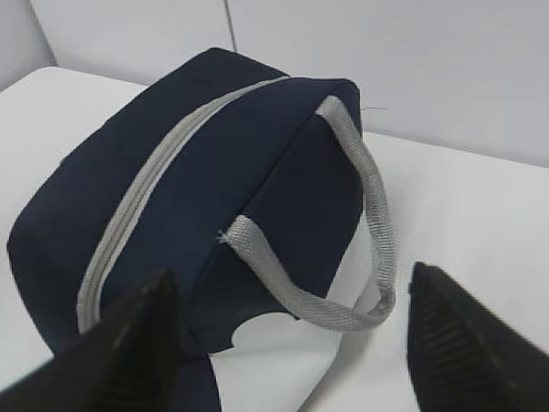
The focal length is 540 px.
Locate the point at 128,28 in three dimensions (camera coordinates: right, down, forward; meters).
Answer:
(-0.207, -0.253, 0.779)

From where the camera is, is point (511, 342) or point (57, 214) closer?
point (511, 342)

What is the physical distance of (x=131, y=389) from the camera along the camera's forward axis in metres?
0.090

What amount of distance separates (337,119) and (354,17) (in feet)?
0.908

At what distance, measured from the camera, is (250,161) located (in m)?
0.284

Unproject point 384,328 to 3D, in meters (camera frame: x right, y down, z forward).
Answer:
(0.090, 0.100, 0.445)

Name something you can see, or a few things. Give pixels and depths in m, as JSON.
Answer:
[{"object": "strap handle", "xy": [381, 233], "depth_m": 0.356}]

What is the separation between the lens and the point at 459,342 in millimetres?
88

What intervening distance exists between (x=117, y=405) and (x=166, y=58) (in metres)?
0.743

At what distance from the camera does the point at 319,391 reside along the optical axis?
0.416m

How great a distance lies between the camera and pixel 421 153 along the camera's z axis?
0.594 metres

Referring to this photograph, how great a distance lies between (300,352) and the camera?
359 mm

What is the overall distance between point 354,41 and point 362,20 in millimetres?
27

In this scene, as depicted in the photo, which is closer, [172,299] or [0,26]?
[172,299]

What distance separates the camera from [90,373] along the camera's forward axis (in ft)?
0.262

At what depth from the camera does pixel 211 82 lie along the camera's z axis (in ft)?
1.163

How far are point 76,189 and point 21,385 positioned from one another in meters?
0.232
